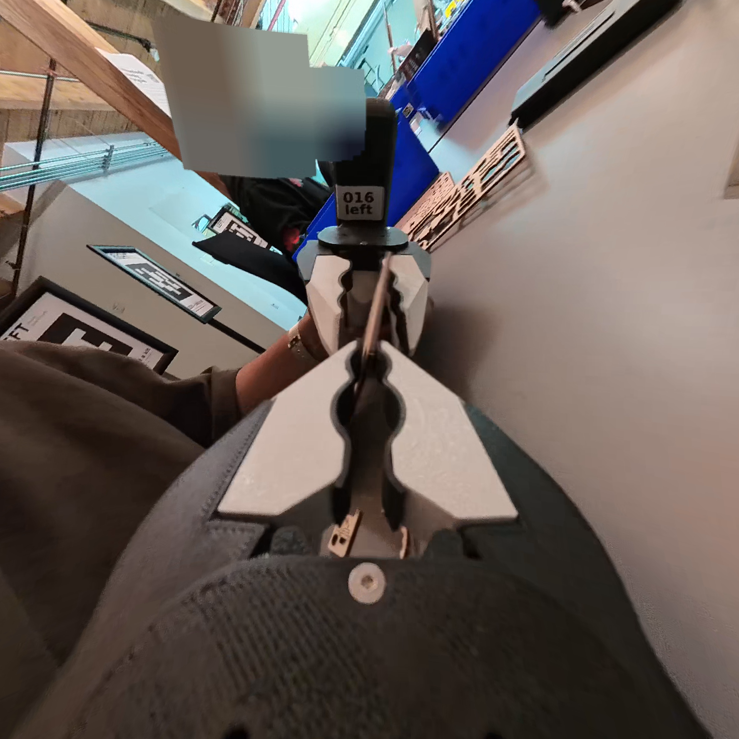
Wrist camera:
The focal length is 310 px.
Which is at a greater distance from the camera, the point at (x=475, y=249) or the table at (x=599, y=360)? the point at (x=475, y=249)
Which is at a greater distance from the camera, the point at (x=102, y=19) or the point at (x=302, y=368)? the point at (x=102, y=19)
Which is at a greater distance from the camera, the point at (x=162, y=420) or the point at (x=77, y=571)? the point at (x=162, y=420)
